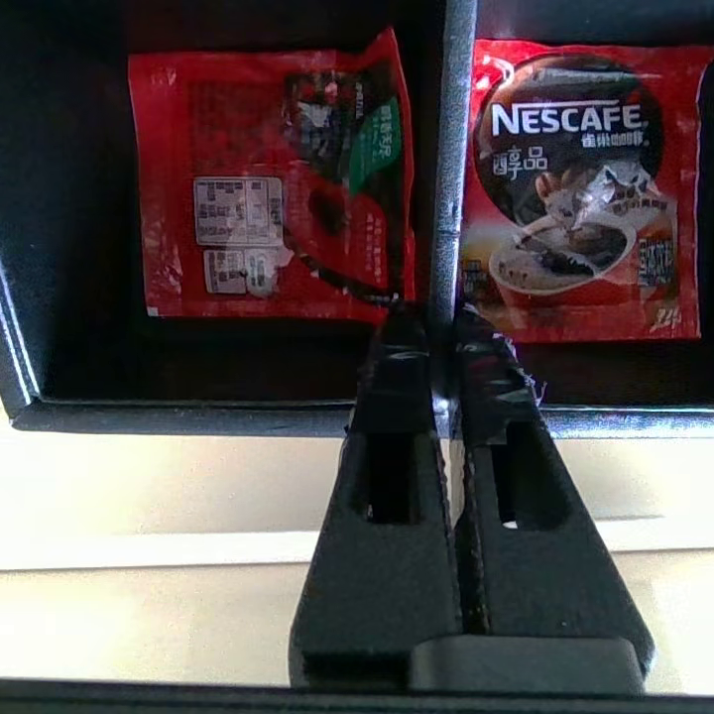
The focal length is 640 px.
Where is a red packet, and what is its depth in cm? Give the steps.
Pixel: (582, 172)
Endpoints: (577, 340), (597, 47)
Span in the image = sqrt((597 - 577)^2 + (340 - 47)^2) = 294 px
Actual span ≈ 7.7 cm
Distance from the camera = focal length * actual span / span in the image = 640 * 7.7 / 294 = 16.8 cm
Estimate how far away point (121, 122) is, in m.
0.17
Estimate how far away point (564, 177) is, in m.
0.17
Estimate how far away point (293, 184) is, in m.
0.17
